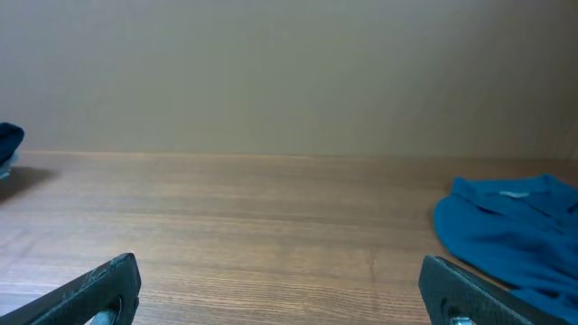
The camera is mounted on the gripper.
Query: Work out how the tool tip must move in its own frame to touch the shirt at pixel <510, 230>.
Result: right by 28.1 cm, down by 15.9 cm, forward by 22.6 cm
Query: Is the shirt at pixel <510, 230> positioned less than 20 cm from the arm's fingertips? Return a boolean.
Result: false
